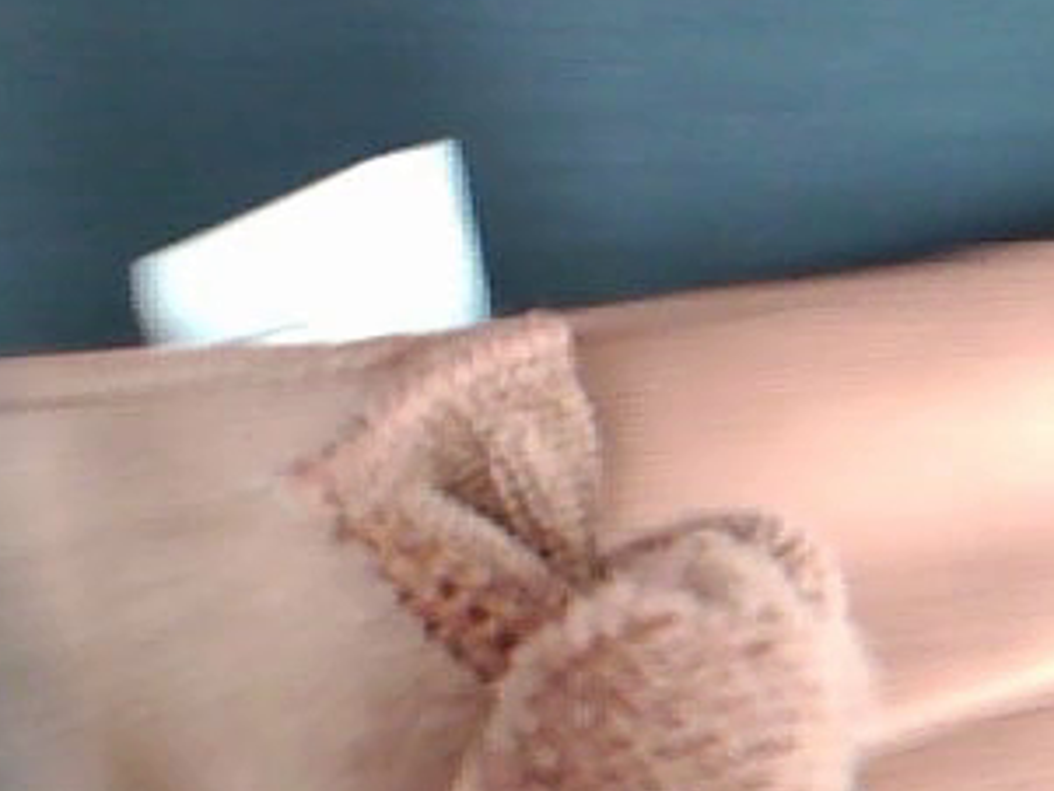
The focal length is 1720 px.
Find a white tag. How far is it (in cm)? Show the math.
Position in the image: (316, 250)
Opposite edges: (136, 296), (476, 228)
Span in the image = √((476 − 136)² + (296 − 228)²) = 347 px
True span ≈ 4.2 cm
Distance = focal length × true span ÷ span in the image = 1720 × 4.2 ÷ 347 = 20.8 cm
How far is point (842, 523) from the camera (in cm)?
19.9
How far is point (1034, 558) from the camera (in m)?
0.211
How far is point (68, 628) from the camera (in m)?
0.181
